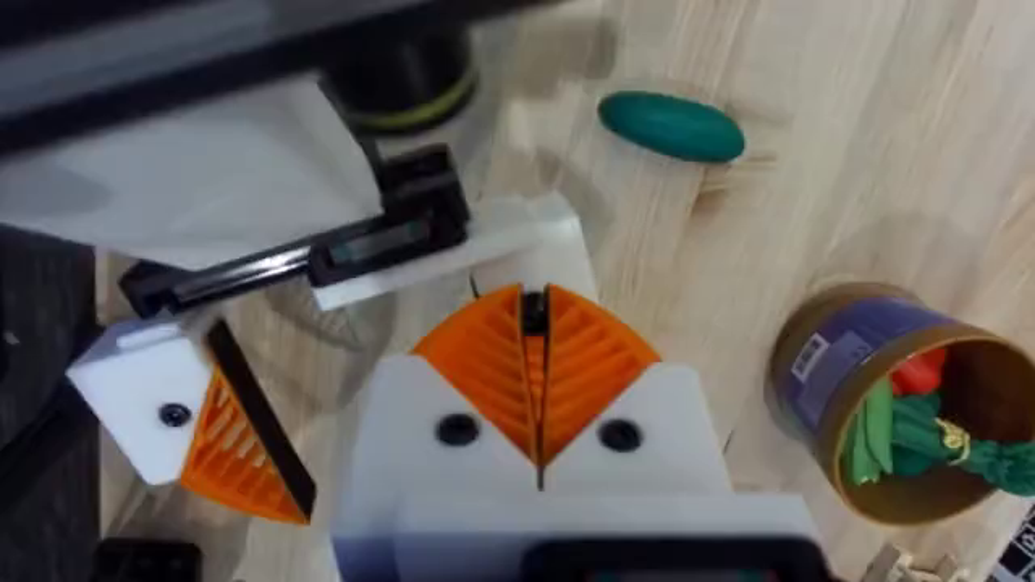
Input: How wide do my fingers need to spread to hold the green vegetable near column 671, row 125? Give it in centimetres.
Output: approximately 3 cm
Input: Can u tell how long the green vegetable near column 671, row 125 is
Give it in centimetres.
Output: approximately 9 cm
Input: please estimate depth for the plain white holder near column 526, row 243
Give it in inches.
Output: approximately 8 in
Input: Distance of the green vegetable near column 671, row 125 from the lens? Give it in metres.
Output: approximately 0.34 m
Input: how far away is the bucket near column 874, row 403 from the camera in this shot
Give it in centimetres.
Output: approximately 36 cm
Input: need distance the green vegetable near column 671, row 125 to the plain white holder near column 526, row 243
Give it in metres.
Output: approximately 0.18 m
